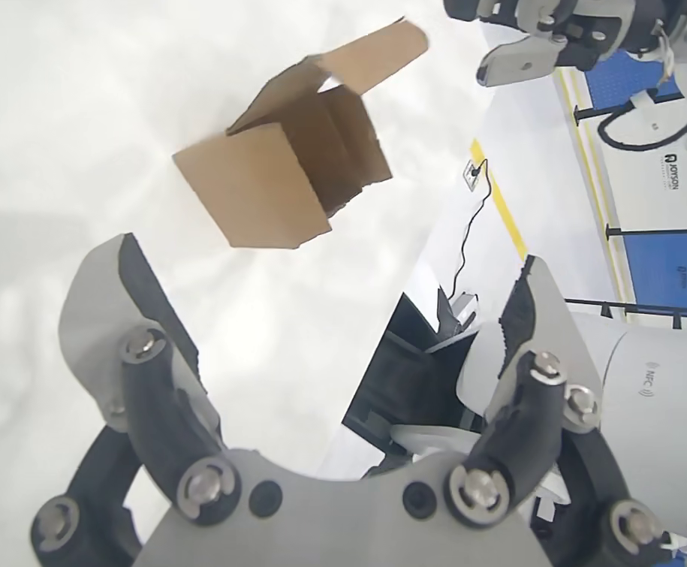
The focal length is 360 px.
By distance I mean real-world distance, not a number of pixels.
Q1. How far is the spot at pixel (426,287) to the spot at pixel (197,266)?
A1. 28.2 inches.

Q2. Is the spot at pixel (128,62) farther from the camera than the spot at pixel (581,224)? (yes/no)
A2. No.

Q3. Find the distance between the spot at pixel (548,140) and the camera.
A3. 95.6 inches.

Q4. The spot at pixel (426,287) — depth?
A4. 35.9 inches.

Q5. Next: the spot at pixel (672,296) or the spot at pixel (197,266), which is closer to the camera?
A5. The spot at pixel (197,266).

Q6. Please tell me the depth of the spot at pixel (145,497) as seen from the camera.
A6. 10.1 inches.

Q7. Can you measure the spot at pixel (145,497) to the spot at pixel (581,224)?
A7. 139.0 inches.

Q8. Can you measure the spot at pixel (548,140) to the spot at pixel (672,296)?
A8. 106.2 inches.

